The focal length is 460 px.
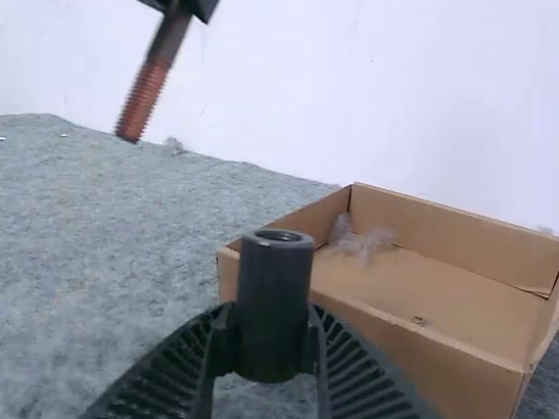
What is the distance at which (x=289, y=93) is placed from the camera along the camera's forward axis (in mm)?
476

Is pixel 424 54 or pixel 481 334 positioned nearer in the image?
pixel 481 334

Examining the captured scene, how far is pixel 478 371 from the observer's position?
0.172 metres

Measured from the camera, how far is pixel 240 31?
48.2cm

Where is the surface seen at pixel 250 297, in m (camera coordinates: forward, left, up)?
(0.118, 0.007, -0.023)

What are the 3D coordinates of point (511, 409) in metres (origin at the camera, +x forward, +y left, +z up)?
(0.169, -0.087, -0.075)

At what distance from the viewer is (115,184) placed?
44.8 centimetres

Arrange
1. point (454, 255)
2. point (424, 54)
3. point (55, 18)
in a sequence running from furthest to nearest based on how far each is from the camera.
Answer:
point (55, 18) > point (424, 54) > point (454, 255)

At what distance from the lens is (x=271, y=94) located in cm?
48.7

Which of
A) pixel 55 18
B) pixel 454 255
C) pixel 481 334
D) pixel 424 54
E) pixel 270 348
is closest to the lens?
pixel 270 348

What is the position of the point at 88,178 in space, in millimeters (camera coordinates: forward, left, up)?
(461, 187, 30)

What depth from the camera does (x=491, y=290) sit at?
0.297m

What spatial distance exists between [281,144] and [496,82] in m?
0.217

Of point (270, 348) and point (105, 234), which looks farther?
point (105, 234)

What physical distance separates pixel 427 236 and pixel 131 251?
0.211m

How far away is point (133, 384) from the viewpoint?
8.9 centimetres

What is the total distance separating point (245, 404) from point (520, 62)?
33.4 cm

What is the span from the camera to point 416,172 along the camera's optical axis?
434mm

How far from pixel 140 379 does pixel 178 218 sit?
297mm

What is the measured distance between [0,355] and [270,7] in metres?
0.375

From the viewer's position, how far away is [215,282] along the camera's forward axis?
29.5 centimetres

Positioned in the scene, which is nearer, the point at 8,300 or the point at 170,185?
the point at 8,300

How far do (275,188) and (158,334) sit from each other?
0.233m
